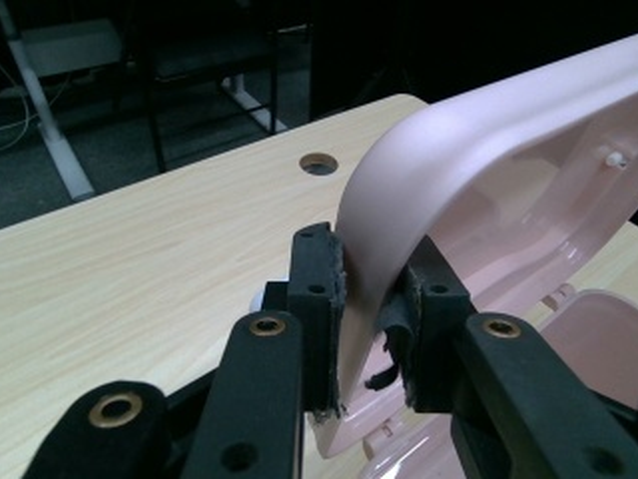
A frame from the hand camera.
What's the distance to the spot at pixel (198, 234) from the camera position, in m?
0.451 metres

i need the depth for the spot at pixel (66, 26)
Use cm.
141.9 centimetres

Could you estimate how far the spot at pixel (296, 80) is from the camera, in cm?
209.7 centimetres

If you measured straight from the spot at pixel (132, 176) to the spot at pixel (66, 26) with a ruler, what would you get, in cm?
52.9 centimetres

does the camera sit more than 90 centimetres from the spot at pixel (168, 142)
yes

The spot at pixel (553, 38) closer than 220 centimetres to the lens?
yes

